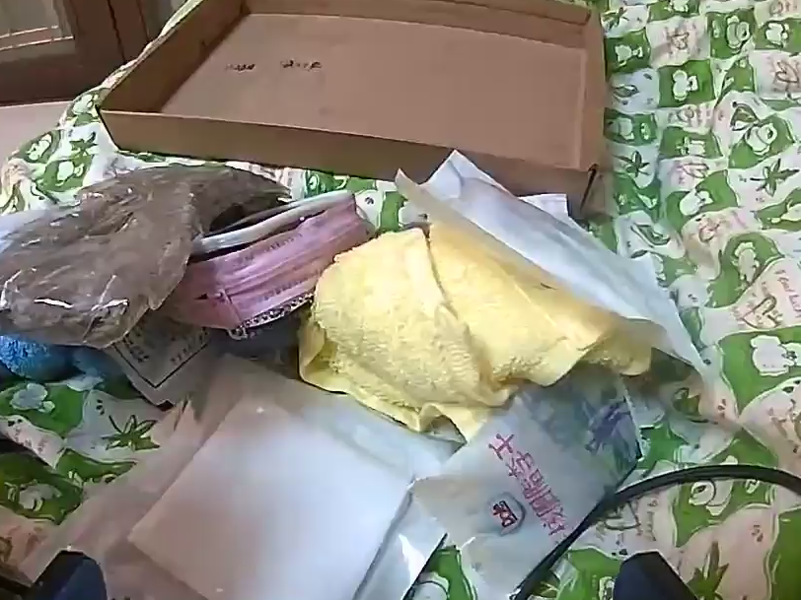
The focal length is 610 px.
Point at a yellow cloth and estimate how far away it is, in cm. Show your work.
Location: (418, 324)
Opposite edges: (441, 416), (506, 269)
Size in the image = √((506 - 441)² + (416 - 269)²) = 161 px
Physical size ≈ 5.6 cm
Distance from the camera = focal length × physical size / size in the image = 610 × 5.6 / 161 = 21.2 cm
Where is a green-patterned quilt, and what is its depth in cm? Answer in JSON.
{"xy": [791, 186], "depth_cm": 23.7}
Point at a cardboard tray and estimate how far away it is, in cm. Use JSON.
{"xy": [347, 75], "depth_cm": 38.3}
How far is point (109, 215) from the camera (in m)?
0.234
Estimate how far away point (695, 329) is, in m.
0.211
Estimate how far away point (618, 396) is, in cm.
21.5
